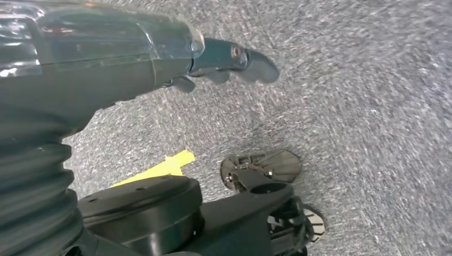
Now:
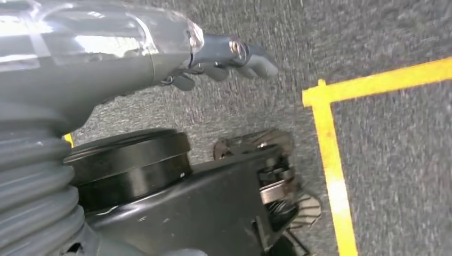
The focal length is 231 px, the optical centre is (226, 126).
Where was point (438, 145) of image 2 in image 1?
out of view
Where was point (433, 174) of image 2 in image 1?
out of view
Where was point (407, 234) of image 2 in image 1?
out of view
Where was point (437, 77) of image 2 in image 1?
out of view
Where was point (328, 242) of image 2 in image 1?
out of view
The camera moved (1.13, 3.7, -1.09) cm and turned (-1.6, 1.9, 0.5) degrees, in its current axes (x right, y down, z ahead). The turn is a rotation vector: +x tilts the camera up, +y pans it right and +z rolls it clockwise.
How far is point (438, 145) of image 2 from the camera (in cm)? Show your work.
In image 1: out of view, so can't triangulate
Estimated depth ≈ 35.9 cm
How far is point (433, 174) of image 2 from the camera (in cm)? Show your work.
In image 1: out of view, so can't triangulate
Estimated depth ≈ 36.3 cm
